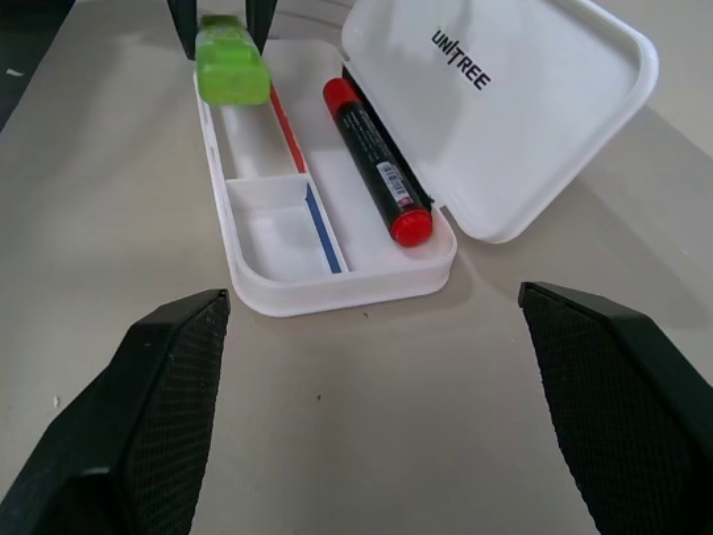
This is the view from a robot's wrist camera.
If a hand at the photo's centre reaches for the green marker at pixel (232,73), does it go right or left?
left

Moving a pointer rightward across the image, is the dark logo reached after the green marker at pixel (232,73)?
yes

